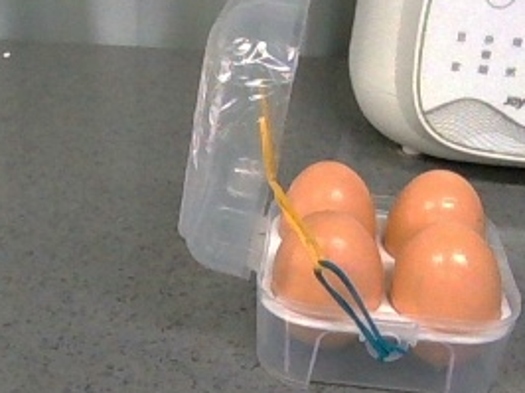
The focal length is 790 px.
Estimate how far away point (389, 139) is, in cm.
52.0
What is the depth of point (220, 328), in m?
0.343
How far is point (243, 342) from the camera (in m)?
0.335
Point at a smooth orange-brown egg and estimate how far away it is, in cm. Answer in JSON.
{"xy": [437, 194], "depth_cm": 32.9}
